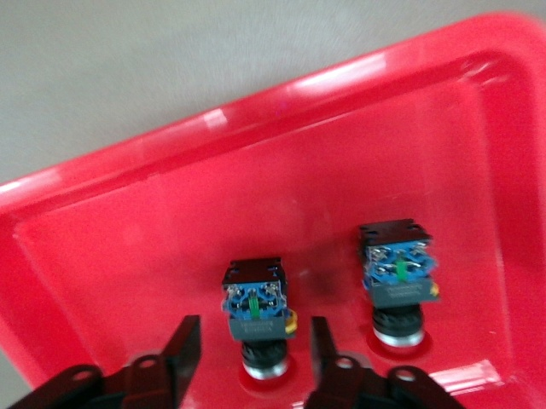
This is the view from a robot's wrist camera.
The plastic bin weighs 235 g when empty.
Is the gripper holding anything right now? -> No, its jaws are open and don't appear to be holding anything.
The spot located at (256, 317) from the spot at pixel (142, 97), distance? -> 13.3 centimeters.
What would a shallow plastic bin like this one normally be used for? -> Holding and sorting small items
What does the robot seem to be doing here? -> It seems to be reaching into a bin to pick up one of the small parts.
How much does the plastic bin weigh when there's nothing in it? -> The empty plastic bin weighs 235 g.
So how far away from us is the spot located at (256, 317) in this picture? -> 18.0 centimeters.
